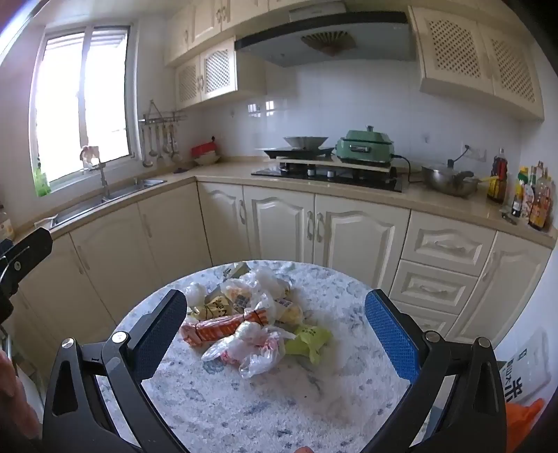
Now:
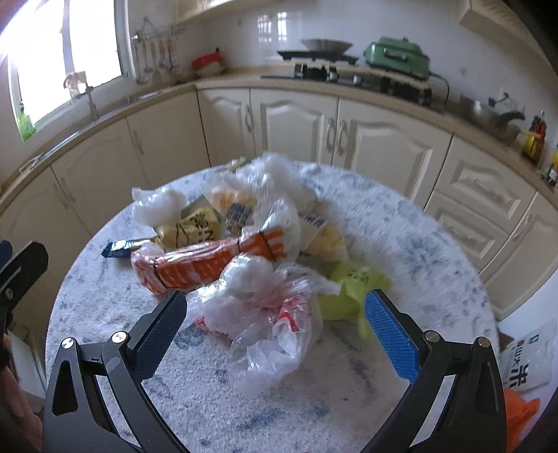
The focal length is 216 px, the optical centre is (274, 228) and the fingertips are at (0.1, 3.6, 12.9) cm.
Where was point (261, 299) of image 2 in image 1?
[255, 341]
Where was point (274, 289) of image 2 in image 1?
[262, 336]
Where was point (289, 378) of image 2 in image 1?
[272, 385]
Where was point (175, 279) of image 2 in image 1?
[208, 335]
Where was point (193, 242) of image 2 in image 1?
[216, 316]
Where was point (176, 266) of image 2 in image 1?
[209, 328]
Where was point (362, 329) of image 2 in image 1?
[313, 359]
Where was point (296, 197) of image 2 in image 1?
[274, 290]
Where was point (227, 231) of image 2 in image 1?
[234, 310]
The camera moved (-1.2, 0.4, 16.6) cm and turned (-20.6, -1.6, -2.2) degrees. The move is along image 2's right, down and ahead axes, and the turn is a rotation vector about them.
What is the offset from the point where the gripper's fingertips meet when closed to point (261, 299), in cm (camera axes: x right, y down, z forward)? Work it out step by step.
In image 1: (255, 341)
Lens distortion: too large to triangulate
Estimated depth: about 13.4 cm
Right of the camera: about -0.8 cm
Down from the camera: about 4.6 cm
From the fingertips = (right, down, depth) - fingertips = (-0.8, 4.6, 13.4) - (0.1, 3.6, 12.9) = (-0.9, 1.0, 0.5) cm
Between the fingers? maybe
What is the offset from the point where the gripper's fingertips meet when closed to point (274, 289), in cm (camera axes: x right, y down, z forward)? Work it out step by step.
In image 1: (262, 336)
Lens distortion: too large to triangulate
Estimated depth: about 13.6 cm
Right of the camera: about 0.1 cm
Down from the camera: about 4.0 cm
From the fingertips = (right, down, depth) - fingertips = (0.1, 4.0, 13.6) - (0.1, 3.6, 12.9) = (0.0, 0.4, 0.7) cm
Between the fingers? maybe
